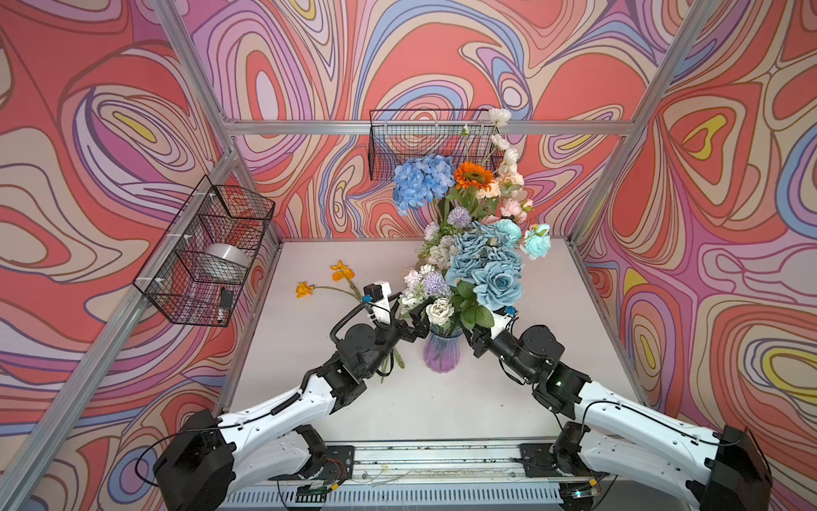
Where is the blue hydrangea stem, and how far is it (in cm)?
(415, 183), 72.6 cm
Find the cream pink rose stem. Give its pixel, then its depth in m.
(511, 184), 0.855 m
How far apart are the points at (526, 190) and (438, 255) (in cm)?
53.8
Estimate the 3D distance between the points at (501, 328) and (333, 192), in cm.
76.9
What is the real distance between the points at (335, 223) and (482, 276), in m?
0.796
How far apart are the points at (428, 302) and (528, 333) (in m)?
0.213
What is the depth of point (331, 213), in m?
1.187
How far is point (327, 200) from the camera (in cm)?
114.2
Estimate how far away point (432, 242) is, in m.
0.874
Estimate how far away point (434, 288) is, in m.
0.691
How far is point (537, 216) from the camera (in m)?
1.230
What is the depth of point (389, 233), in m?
1.261
